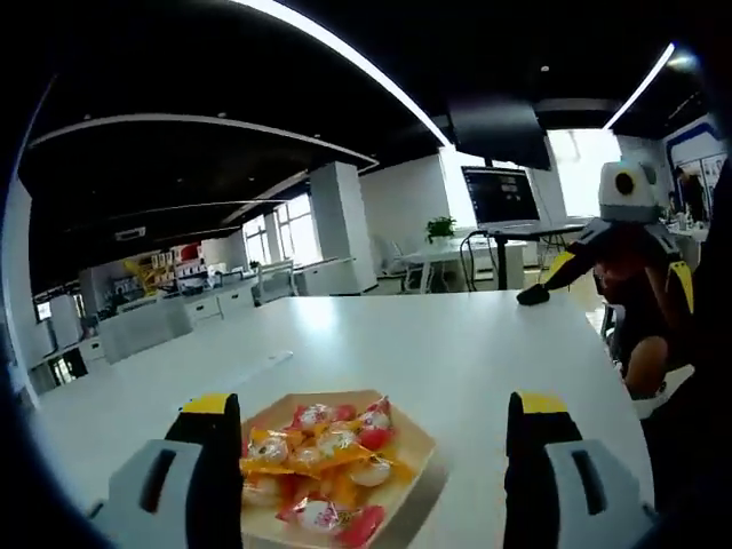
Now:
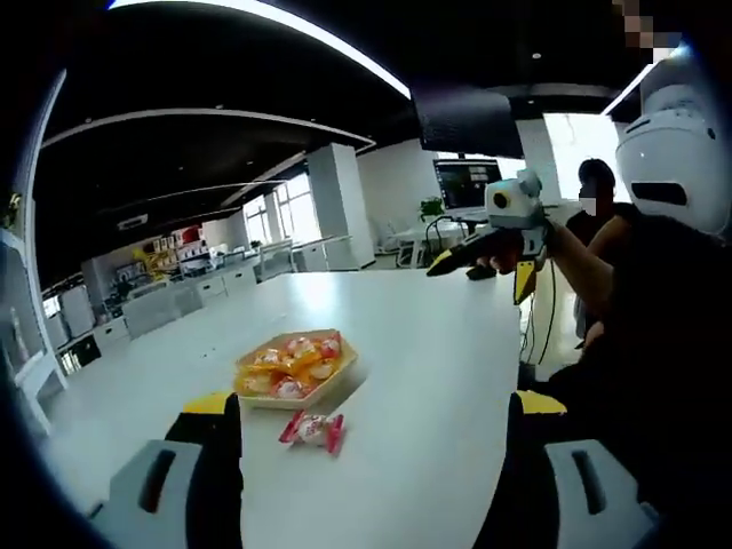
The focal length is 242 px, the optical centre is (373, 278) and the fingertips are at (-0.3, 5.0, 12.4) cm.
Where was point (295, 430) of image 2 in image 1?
out of view
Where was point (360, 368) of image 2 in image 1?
[436, 462]
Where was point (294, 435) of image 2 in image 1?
out of view
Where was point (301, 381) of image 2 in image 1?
[335, 499]
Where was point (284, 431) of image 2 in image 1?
out of view
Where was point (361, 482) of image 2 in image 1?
out of view
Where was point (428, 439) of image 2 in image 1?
out of view
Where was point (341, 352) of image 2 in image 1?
[395, 435]
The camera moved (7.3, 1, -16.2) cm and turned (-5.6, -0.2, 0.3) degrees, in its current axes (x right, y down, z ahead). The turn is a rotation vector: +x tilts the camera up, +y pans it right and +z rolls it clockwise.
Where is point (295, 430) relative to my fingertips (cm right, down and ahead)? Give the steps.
In image 1: out of view, so can't triangulate
Estimated depth ≈ 21.5 cm
Right of the camera ≈ -8.5 cm
Down from the camera ≈ 16.5 cm
From the fingertips = (right, down, depth) - fingertips = (-8.5, 16.5, 21.5) - (-0.3, 5.0, 12.4) = (-8.2, 11.5, 9.1) cm
Between the fingers? no
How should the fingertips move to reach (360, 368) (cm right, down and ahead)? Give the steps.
In image 1: (436, 462)
Lens distortion: too large to triangulate
Estimated depth ≈ 34.9 cm
Right of the camera ≈ -2.0 cm
Down from the camera ≈ 13.7 cm
From the fingertips = (right, down, depth) - fingertips = (-2.0, 13.7, 34.9) - (-0.3, 5.0, 12.4) = (-1.7, 8.7, 22.5) cm
Between the fingers? no
